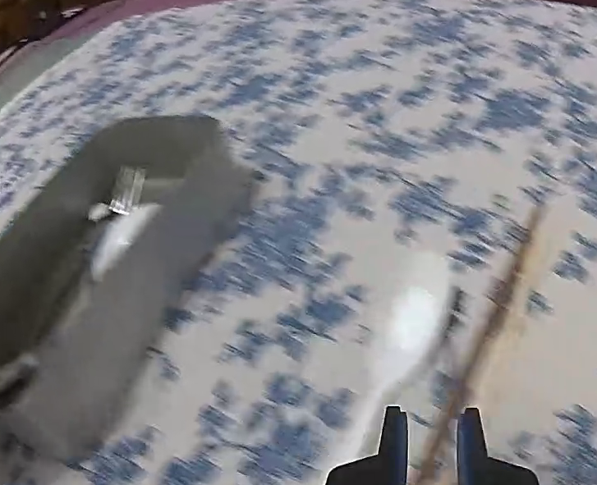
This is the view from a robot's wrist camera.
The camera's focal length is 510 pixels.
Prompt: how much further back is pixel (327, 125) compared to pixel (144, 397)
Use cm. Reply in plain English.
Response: 13.2 cm farther.

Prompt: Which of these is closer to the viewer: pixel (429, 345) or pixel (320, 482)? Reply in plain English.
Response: It's pixel (320, 482).

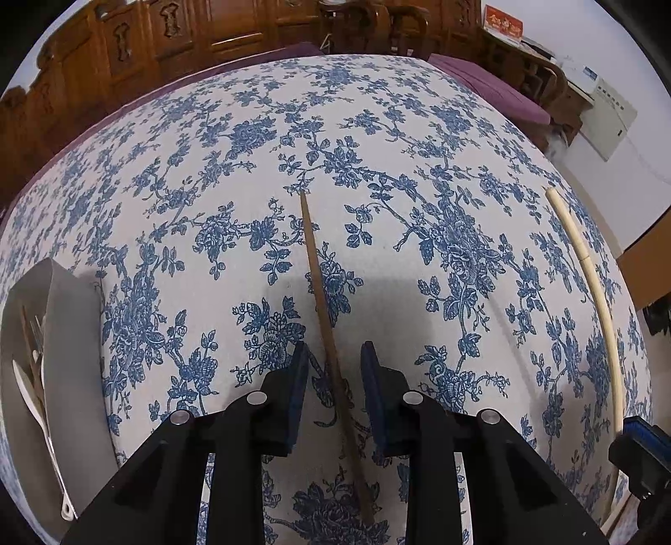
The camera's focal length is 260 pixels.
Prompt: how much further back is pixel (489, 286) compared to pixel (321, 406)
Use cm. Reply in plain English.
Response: 3.0 cm farther.

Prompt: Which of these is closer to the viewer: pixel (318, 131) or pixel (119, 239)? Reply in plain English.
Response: It's pixel (119, 239).

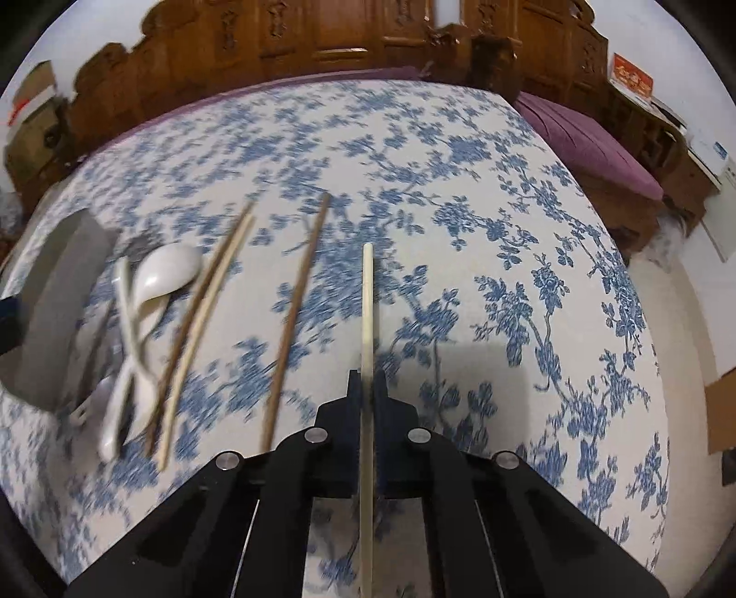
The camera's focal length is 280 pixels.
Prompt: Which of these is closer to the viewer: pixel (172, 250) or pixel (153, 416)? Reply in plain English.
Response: It's pixel (153, 416).

